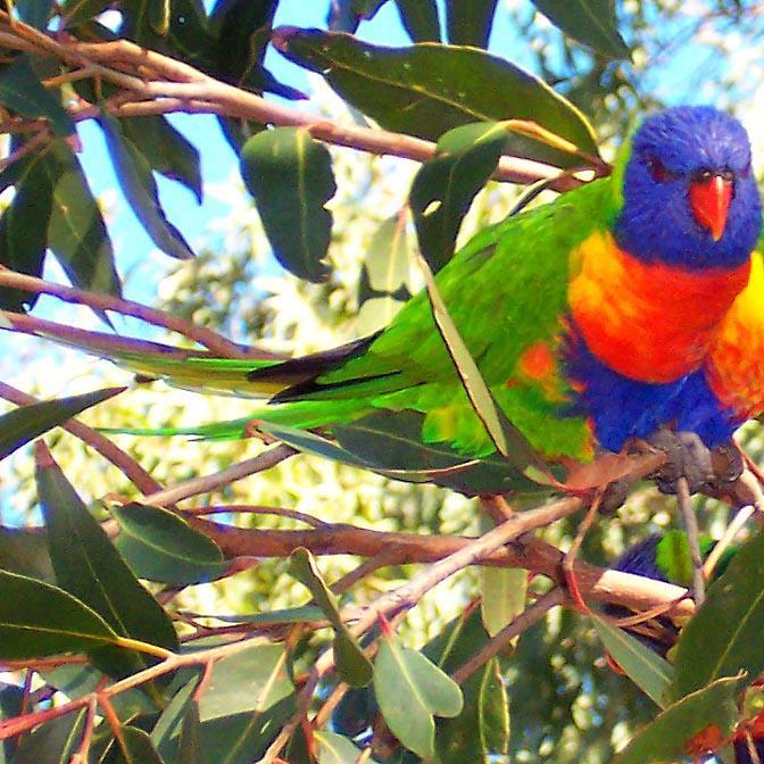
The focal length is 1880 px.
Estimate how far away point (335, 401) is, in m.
0.712
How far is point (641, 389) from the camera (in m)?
0.699
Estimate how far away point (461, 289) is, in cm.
71.8
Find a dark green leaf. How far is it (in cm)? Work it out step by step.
Position in the image: (438, 88)
Edge pixels: (275, 43), (591, 130)
Size in the image = √((591 − 275)² + (130 − 43)²) = 328 px
Physical size ≈ 11.9 cm
Distance from the camera = focal length × physical size / size in the image = 1880 × 11.9 / 328 = 68.2 cm
